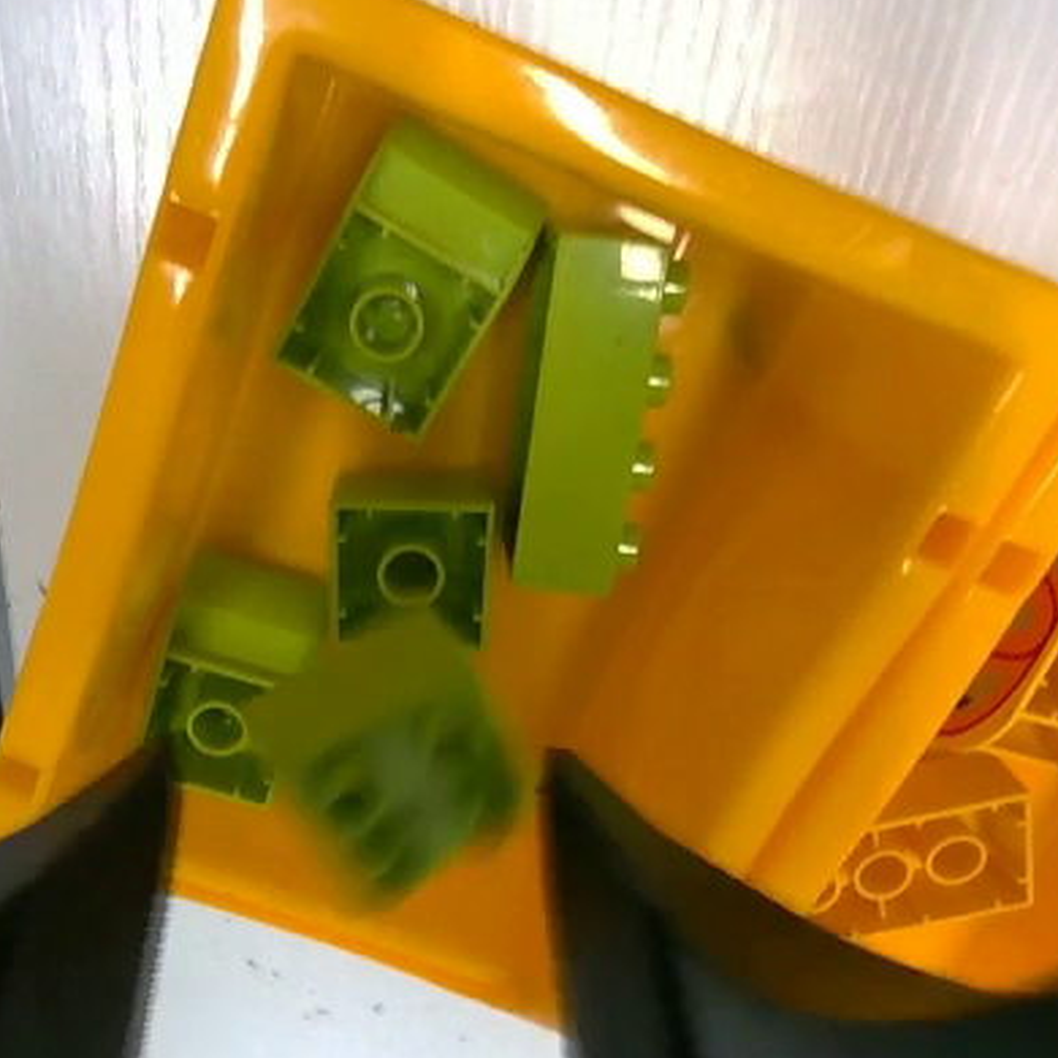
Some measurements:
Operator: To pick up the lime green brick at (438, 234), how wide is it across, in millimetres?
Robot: It's about 30mm across.
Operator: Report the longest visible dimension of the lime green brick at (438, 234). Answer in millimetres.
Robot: Roughly 45mm at its longest.
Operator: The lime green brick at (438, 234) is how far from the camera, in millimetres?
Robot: That's 180mm.
